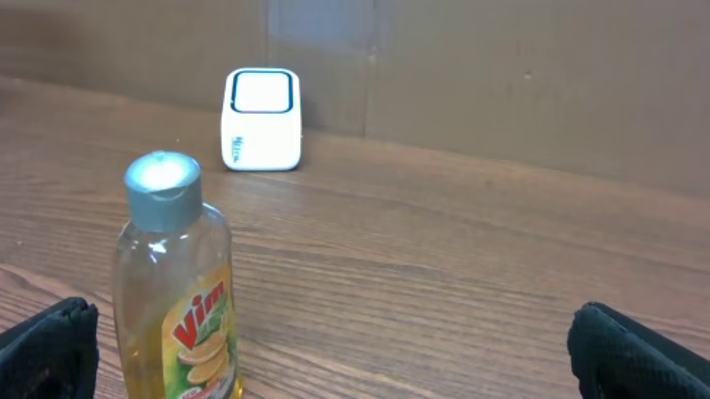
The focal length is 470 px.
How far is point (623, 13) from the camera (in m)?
0.51
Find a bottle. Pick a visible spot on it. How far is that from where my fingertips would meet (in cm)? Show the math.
Where the fingertips would meet: at (344, 325), depth ≈ 9.5 cm
Bottle: at (172, 286), depth ≈ 21.3 cm
Forward = object depth − fingertip depth = 21.3 − 9.5 = 11.8 cm
Right of the fingertips ≈ -7.8 cm
Down from the fingertips ≈ 2.6 cm
Distance = √(forward² + right² + down²) = √(11.8² + (-7.8)² + 2.6²) = 14.4 cm
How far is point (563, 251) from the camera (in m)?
0.44
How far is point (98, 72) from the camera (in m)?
0.77
